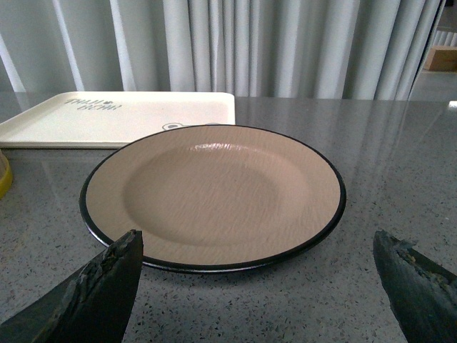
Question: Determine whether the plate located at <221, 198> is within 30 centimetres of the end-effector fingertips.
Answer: Yes.

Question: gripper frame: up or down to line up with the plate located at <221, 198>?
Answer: Down.

